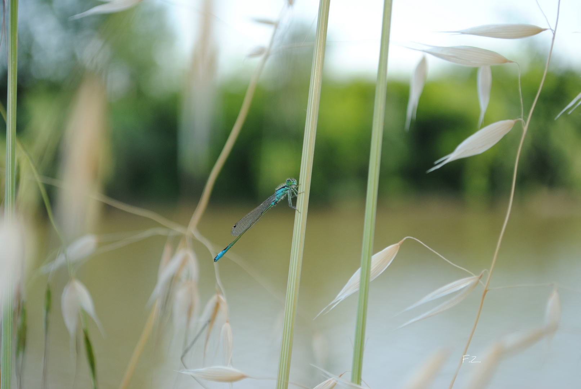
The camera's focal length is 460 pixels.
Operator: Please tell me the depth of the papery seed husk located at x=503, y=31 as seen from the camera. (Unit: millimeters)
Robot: approximately 118 mm
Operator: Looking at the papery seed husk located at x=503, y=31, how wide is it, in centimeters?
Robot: approximately 0.3 cm
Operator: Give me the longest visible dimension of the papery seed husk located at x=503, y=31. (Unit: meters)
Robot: approximately 0.025 m
